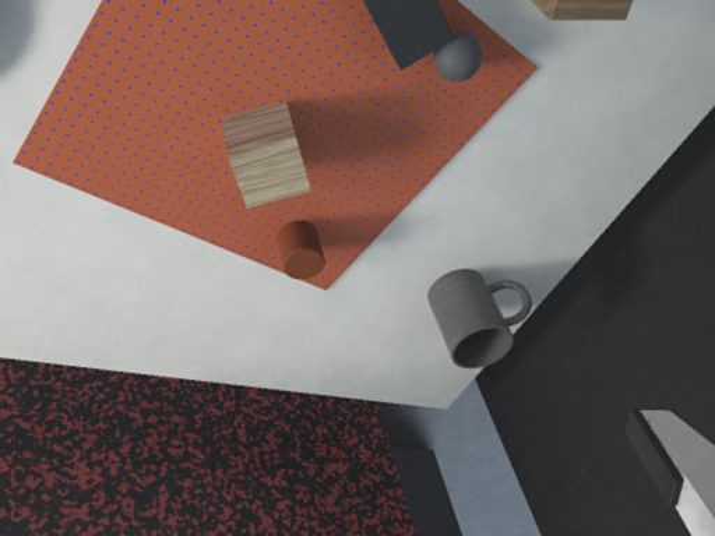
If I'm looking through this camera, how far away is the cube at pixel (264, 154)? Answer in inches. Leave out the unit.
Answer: 21.1
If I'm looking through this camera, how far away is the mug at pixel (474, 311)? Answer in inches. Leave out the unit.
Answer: 28.4
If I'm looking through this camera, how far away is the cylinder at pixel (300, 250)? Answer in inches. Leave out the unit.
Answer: 24.9
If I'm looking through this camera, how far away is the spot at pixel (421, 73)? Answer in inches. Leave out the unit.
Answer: 22.8
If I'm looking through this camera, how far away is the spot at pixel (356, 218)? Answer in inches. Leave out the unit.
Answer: 26.7
